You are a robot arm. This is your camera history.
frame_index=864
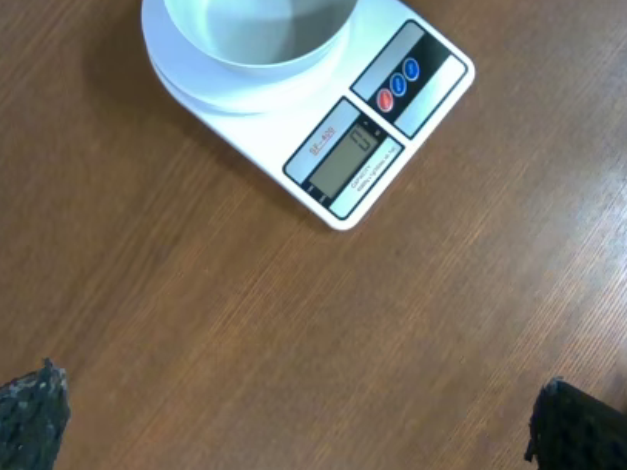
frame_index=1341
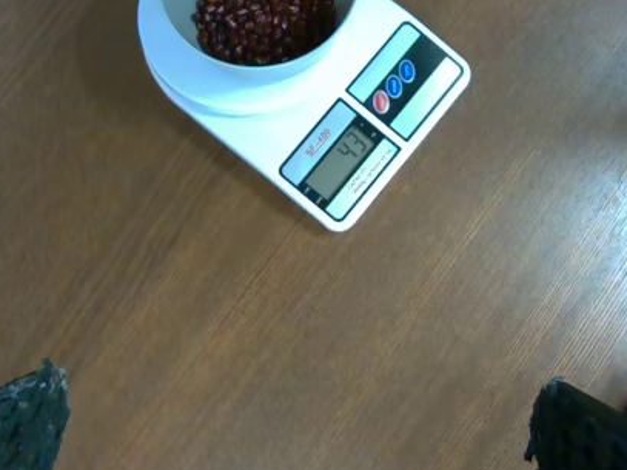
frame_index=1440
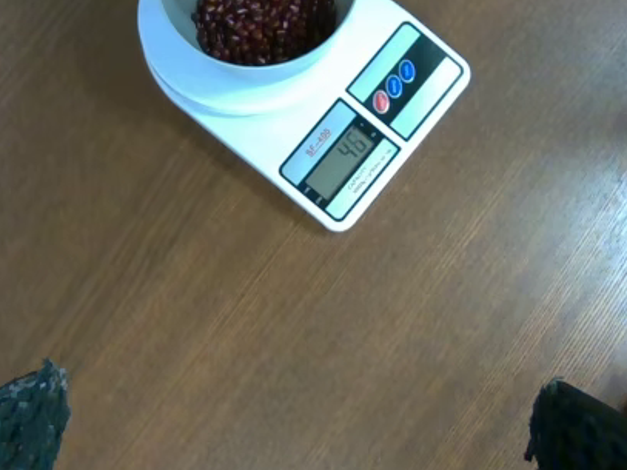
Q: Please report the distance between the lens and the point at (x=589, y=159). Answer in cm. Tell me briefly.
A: About 35.6 cm from the camera.
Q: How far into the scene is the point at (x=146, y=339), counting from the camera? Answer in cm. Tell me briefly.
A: It's about 34.6 cm away.
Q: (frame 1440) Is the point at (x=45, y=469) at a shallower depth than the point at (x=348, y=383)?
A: Yes
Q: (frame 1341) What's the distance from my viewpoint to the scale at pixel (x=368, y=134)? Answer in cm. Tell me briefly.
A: About 34.3 cm from the camera.
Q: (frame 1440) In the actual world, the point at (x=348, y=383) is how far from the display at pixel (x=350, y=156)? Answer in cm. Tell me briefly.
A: 15.3 cm or so.
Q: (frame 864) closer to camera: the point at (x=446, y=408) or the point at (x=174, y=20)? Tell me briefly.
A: That's the point at (x=174, y=20).
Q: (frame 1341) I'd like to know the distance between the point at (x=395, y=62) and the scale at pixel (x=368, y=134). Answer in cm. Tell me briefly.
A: About 5.5 cm apart.
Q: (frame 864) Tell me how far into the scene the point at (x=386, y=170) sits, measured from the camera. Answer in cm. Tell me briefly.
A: It's about 34.2 cm away.
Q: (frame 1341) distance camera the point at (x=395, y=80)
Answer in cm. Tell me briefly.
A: Its depth is about 34.7 cm.
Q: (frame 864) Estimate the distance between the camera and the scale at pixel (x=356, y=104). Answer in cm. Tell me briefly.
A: I'd estimate 34.2 cm.
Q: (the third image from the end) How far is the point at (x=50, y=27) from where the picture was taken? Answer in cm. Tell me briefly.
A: Close to 37.9 cm.
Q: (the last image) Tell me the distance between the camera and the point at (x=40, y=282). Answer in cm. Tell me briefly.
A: Its depth is about 35.3 cm.
